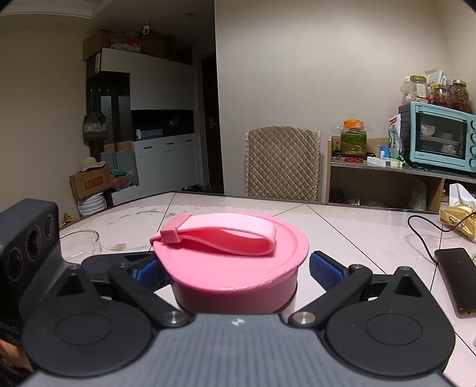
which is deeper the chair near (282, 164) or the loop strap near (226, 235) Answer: the chair
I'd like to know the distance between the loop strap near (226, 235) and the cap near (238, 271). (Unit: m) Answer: 0.025 m
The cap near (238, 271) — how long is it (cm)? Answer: 8.2 cm
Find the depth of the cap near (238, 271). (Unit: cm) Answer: 10.5 cm
